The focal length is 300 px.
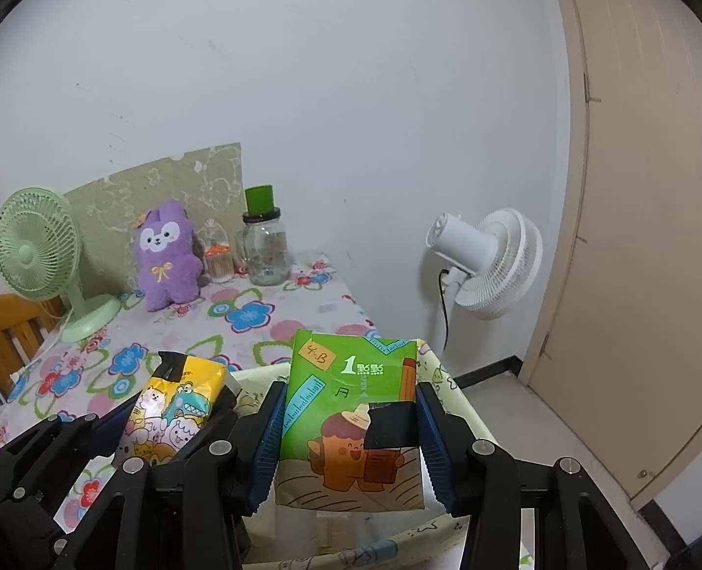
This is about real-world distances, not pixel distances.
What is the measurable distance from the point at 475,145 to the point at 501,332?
743 mm

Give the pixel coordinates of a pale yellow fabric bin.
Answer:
(447, 399)

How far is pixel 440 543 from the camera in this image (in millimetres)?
119

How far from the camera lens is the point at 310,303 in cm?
50.1

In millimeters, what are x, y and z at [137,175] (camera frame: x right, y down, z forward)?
(-461, -251, 509)

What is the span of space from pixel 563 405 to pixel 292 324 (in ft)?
4.018

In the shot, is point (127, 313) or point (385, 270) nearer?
point (127, 313)

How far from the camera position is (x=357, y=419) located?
0.098 m

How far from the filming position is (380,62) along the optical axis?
0.568 meters

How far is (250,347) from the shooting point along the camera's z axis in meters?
0.402

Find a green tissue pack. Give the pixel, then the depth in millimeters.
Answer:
(349, 418), 98 millimeters

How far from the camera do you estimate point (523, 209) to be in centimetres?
87.3

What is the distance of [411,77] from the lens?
60.3 centimetres

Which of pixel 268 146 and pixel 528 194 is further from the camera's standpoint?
pixel 528 194

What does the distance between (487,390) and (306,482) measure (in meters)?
1.361

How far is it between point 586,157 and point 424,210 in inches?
25.45

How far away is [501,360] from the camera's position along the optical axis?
3.985 feet

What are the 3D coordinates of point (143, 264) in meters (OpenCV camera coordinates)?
(-0.403, -0.050, 0.492)

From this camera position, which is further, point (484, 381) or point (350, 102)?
point (484, 381)
